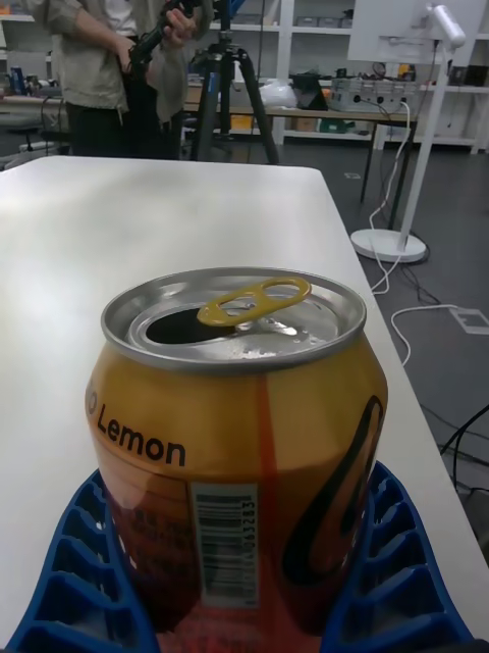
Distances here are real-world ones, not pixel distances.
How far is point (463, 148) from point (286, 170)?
18.534 feet

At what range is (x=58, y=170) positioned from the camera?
0.751 meters

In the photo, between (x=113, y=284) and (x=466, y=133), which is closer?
(x=113, y=284)

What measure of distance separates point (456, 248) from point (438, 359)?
4.303 ft

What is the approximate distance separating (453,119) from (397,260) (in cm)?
401.6

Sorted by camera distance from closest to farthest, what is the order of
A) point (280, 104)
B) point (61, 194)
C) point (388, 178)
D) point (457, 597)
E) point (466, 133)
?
1. point (457, 597)
2. point (61, 194)
3. point (280, 104)
4. point (388, 178)
5. point (466, 133)

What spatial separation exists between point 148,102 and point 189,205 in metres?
0.967

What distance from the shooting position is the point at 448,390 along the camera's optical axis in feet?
4.550

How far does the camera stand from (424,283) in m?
2.099

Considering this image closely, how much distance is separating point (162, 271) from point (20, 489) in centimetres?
25.0

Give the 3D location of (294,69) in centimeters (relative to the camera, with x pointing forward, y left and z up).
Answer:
(406.5, -53.3, 264.6)

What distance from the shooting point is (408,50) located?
1.996 m

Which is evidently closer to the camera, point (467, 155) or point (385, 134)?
point (385, 134)

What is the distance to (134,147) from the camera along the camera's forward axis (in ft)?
4.580

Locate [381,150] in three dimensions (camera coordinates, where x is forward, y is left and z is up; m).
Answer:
(4.580, -1.596, 2.049)

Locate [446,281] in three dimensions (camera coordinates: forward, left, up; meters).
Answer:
(2.127, -1.088, 0.255)

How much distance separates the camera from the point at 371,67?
2.500 meters

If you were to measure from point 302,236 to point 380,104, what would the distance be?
225.6 cm

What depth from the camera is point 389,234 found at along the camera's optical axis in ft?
8.374

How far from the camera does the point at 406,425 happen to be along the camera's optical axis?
0.757 ft

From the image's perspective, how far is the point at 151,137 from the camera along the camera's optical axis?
1405 mm

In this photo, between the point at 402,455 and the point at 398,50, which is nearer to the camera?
the point at 402,455

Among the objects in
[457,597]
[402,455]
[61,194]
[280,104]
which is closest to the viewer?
[457,597]
